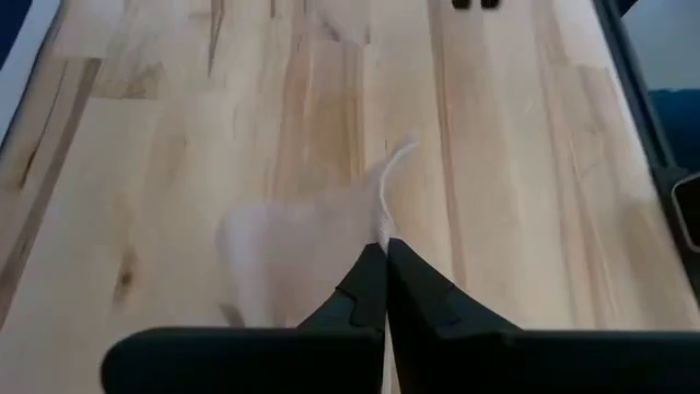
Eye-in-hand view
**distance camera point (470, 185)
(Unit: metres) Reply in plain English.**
Seen from the camera, point (470, 185) lies at a depth of 0.216 metres.

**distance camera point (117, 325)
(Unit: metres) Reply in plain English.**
Seen from the camera, point (117, 325) lies at a depth of 0.168 metres.

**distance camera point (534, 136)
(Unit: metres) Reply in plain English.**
Seen from the camera, point (534, 136) lies at a depth of 0.236 metres.

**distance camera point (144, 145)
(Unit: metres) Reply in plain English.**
Seen from the camera, point (144, 145) lies at a depth of 0.209 metres.

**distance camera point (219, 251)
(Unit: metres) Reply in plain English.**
Seen from the camera, point (219, 251) lies at a depth of 0.187 metres.

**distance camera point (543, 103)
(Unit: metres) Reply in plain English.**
Seen from the camera, point (543, 103) lies at a depth of 0.249 metres.

